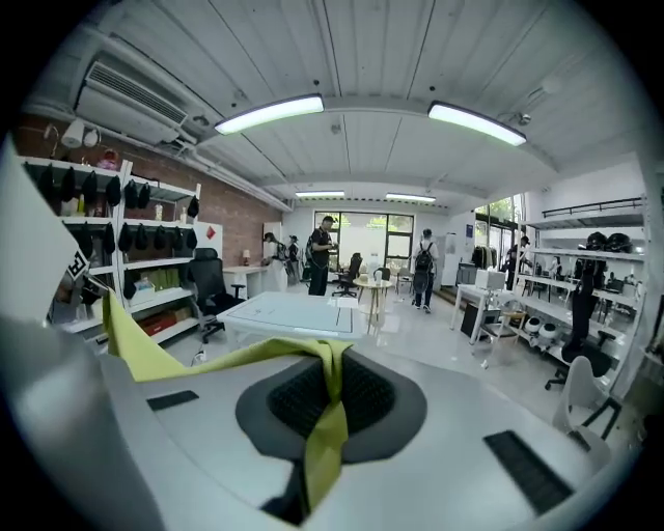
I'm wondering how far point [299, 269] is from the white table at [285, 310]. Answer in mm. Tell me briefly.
The 3D distance between the white table at [285, 310] and point [299, 269] comes to 5678 millimetres.
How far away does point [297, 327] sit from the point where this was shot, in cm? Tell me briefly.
The distance from the camera to point [297, 327] is 89.5 centimetres.
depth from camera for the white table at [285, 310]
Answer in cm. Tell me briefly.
The white table at [285, 310] sits 114.3 centimetres from the camera.
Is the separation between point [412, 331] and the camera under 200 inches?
yes
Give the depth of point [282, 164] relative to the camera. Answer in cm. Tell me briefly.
Relative to the camera, point [282, 164] sits at a depth of 360.3 centimetres.
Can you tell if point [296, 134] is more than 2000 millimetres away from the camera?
yes
